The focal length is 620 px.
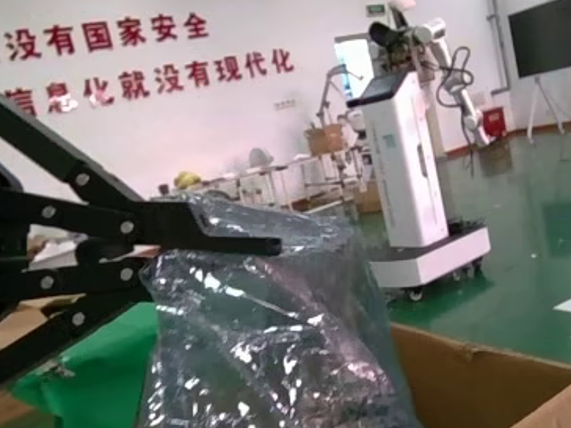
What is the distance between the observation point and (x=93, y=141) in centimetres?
574.9

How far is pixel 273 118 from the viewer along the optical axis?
6.35m

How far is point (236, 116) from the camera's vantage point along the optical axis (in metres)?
6.20

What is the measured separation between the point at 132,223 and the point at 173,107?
19.574 ft

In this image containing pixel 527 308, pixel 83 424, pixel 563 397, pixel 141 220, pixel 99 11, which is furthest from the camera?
pixel 99 11

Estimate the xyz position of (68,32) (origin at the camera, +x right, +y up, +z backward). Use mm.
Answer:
(-1943, 1627, -5676)

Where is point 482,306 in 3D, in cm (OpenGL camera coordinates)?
(92.7, -43.7, -283.3)

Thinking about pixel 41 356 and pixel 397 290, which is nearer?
pixel 41 356

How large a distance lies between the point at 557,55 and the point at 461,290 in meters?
4.32

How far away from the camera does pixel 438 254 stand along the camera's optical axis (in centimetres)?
311.6

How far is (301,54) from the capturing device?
6.49 meters

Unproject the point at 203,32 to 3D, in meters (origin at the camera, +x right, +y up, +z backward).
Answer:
(-0.795, 1.765, -6.110)

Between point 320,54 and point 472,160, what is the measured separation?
6.684 feet

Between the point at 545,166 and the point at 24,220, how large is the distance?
19.441ft

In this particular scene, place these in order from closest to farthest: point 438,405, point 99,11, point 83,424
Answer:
point 438,405 → point 83,424 → point 99,11

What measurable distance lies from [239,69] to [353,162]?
1488 millimetres

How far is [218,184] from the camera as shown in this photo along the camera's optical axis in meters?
5.95

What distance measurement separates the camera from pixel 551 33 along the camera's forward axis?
6.37 m

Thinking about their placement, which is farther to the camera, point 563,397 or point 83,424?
point 83,424

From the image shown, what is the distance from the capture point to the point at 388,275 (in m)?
3.13

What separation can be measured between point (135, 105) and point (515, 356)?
5.77 meters

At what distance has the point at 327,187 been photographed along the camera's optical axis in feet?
19.99

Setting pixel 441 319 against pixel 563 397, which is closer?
pixel 563 397
